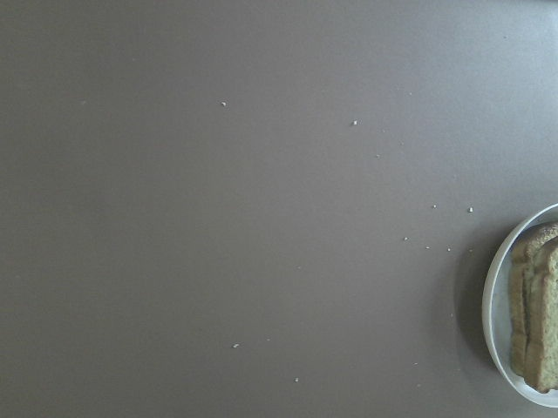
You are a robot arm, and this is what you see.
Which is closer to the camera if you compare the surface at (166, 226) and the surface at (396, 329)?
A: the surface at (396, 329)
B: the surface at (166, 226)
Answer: B
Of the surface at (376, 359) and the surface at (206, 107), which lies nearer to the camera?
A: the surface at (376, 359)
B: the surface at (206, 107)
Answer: B
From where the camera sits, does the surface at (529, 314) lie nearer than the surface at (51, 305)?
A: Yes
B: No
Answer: B
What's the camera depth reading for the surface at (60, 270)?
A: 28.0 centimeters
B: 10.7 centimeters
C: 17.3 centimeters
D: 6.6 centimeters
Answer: A
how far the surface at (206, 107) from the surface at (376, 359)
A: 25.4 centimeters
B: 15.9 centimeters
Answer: A
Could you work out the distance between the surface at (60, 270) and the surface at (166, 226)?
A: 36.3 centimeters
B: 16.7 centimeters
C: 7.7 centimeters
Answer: C
